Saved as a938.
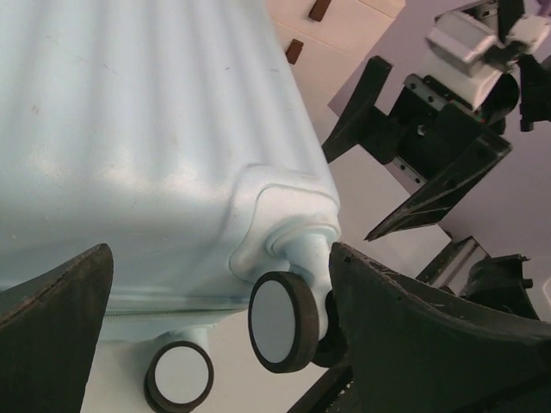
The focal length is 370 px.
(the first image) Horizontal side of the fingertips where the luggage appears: left
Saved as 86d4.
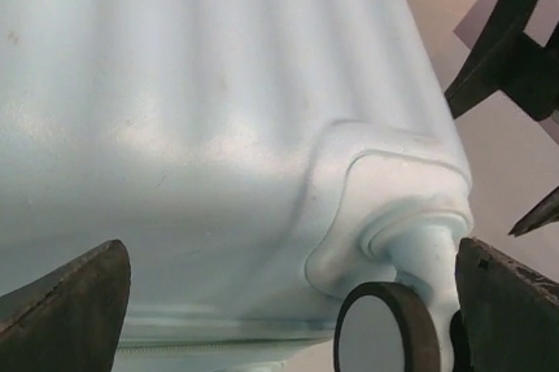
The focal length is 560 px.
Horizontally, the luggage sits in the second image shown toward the left.
